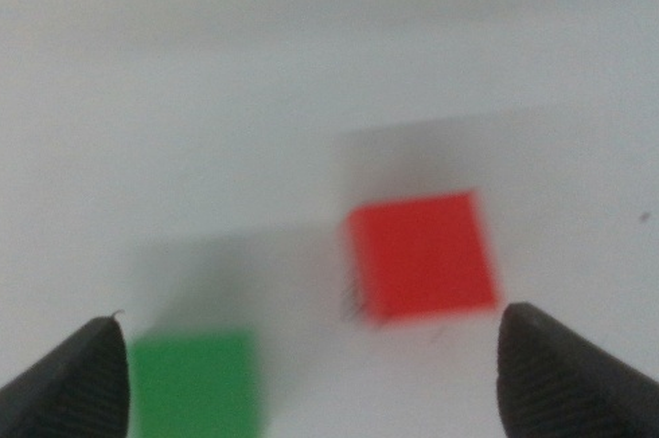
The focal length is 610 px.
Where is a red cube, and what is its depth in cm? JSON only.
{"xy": [421, 251], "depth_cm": 24.2}
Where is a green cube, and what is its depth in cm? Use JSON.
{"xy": [194, 384], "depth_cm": 24.5}
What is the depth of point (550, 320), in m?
0.108
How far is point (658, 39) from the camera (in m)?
0.321
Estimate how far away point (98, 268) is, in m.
0.282
